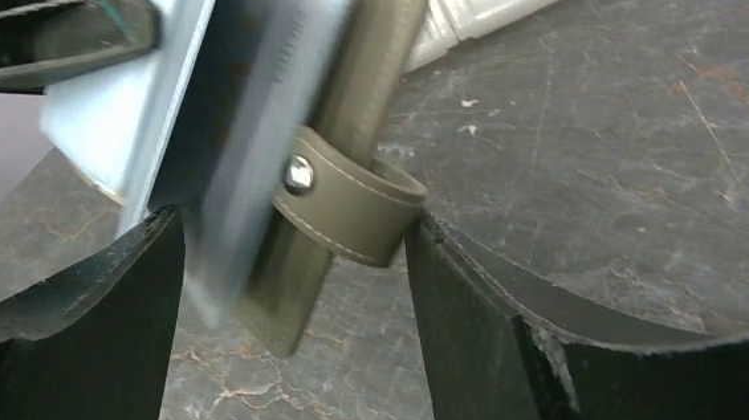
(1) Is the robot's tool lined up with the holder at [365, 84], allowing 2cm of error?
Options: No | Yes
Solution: No
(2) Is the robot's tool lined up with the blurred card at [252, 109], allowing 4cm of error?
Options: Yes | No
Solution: Yes
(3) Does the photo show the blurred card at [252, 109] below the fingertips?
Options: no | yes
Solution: no
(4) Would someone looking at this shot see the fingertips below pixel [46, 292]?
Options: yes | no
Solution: no
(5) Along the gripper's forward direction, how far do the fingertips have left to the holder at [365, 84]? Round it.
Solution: 1cm.
